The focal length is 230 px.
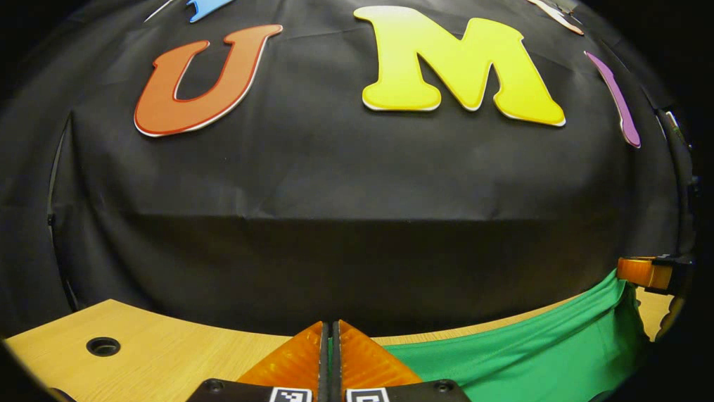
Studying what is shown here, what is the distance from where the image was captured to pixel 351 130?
27.4cm

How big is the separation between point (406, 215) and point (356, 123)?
0.473 ft

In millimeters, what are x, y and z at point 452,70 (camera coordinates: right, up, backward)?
(157, 234, -277)

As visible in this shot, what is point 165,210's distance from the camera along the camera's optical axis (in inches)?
9.01

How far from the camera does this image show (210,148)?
0.25m

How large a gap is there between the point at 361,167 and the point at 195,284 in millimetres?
295

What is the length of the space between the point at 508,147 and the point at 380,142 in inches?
7.39

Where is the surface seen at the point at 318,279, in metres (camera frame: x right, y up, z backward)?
(-0.048, -0.114, -0.271)

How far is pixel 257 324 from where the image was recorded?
0.26 metres

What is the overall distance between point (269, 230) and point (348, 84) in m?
0.26

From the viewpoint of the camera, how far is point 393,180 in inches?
10.26

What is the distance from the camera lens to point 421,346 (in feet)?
0.71

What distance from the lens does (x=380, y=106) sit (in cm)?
27.8

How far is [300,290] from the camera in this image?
0.27 meters

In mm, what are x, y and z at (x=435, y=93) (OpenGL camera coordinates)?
(116, 175, -279)

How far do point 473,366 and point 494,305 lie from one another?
13.8cm

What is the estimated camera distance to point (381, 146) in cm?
26.8
